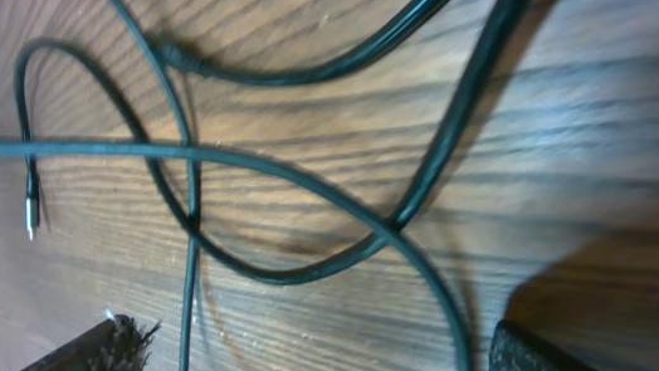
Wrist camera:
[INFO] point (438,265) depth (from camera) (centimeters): 11
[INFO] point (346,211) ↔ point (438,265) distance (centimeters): 3
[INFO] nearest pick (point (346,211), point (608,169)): point (608,169)
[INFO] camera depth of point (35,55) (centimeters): 23
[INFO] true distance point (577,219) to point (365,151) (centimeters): 5
